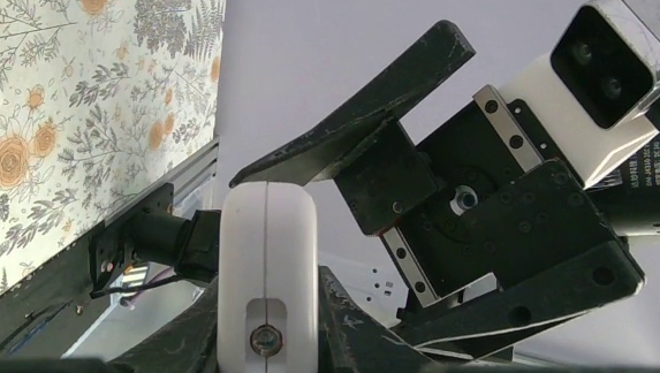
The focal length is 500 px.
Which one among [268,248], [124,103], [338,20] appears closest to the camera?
[268,248]

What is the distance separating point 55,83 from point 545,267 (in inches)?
15.21

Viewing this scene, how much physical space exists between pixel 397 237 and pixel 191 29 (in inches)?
20.34

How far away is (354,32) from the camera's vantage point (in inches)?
31.30

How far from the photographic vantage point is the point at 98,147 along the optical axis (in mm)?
485

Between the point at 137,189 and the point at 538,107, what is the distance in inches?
19.32

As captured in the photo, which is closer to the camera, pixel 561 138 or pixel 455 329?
pixel 455 329

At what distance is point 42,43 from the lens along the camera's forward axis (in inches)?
14.61

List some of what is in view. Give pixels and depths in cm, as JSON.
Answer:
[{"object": "remote control", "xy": [265, 273], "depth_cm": 7.8}]

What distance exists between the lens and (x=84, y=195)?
47.5cm

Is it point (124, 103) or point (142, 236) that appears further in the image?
point (142, 236)

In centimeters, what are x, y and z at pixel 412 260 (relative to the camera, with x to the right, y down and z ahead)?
(4.2, 3.9, 26.0)

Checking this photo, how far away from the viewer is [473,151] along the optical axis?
24.9 cm

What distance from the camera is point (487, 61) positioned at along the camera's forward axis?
2.580 feet

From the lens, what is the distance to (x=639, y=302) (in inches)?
34.89

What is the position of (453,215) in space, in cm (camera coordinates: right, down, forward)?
(6.1, 1.5, 25.5)

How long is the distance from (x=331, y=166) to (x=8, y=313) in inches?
12.69

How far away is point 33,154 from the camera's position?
387mm
